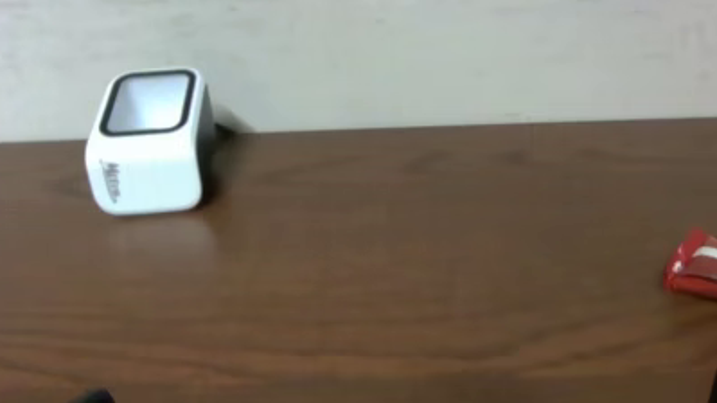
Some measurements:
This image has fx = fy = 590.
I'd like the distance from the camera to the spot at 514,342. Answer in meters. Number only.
0.332
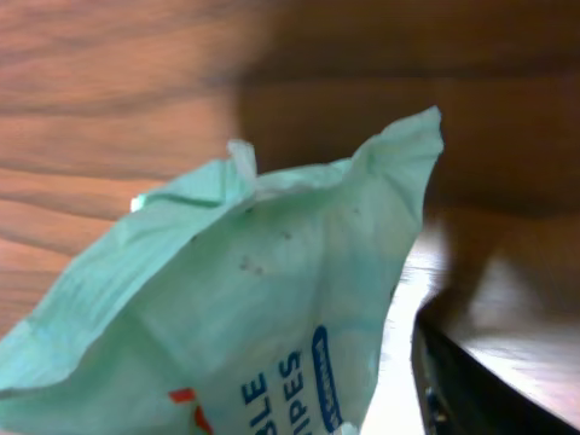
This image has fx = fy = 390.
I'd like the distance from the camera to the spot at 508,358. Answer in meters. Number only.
0.088
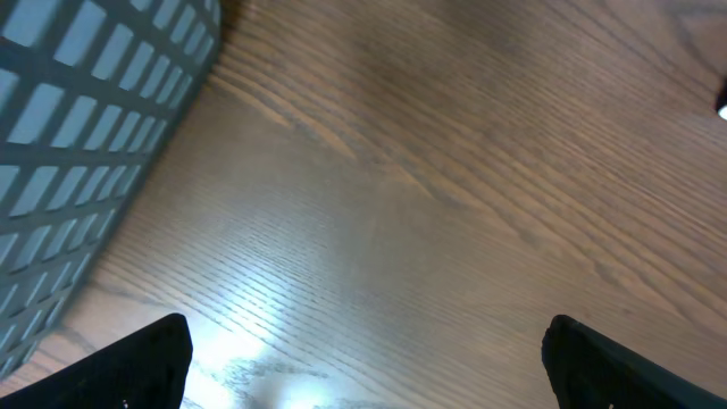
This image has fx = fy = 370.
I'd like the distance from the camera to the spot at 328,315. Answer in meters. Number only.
0.325
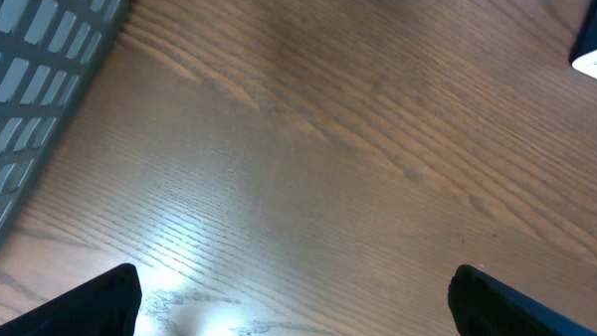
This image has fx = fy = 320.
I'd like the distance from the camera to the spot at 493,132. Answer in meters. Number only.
0.346
